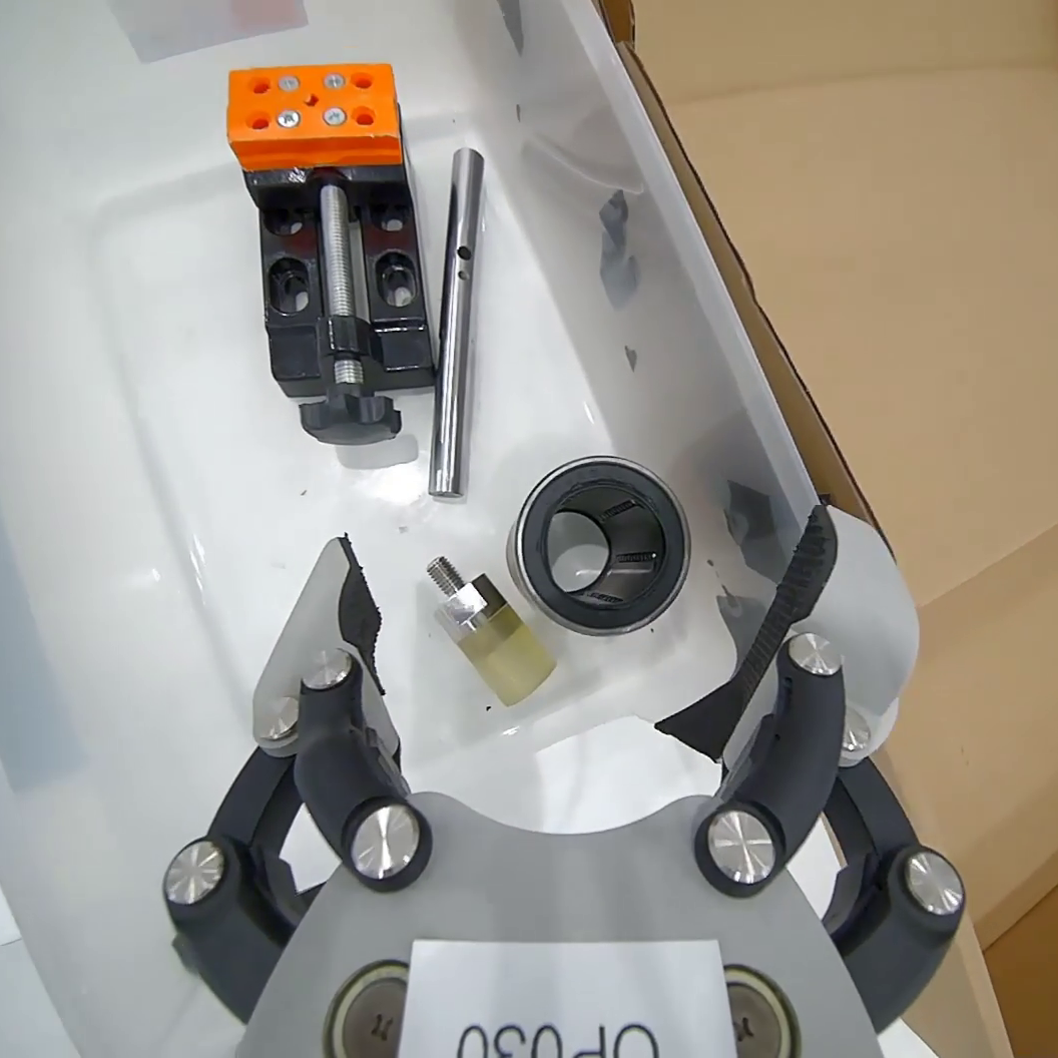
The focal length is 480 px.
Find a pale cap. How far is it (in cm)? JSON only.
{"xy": [489, 631], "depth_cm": 17.3}
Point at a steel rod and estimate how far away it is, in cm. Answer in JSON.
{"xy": [455, 321], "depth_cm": 19.5}
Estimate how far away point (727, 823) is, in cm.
5.8
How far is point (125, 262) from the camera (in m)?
0.18
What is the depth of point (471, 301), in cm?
20.4
